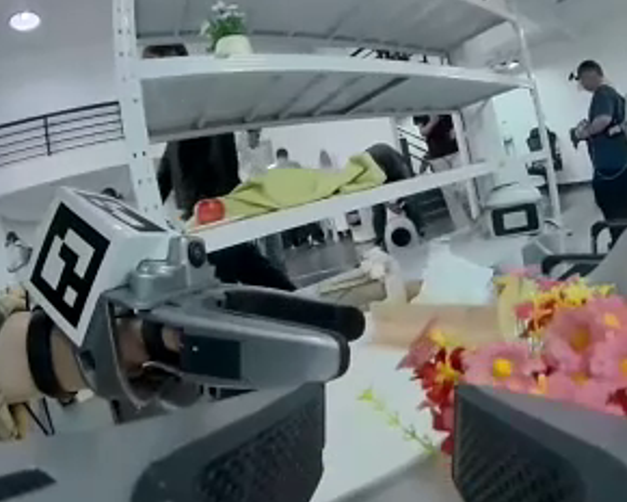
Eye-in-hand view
Find the distance between point column 349, row 27 and the camera. (in meters)
Answer: 1.437
distance camera point column 310, row 187
(in meters)
Answer: 1.020
what is distance of the flowers at column 591, row 332 to the camera
(in meters)
Answer: 0.108
What's the as-the-crow-flies distance from point column 167, row 379 to the flowers at column 591, row 332 in meters?
Answer: 0.200
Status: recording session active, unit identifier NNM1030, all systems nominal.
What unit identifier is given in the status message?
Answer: The unit identifier given is NNM1030.
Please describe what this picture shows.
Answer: The picture shows an indoor space seen from a gripper-mounted camera, with a second gripper device bearing a black-and-white marker, a bouquet of colorful flowers, and a white shelving unit with people in the background.
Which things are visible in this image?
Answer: Visible are a gripper device with a square marker, colorful flowers, a white shelving unit, a small potted plant, a yellow-green cloth, a red round object, and several people.
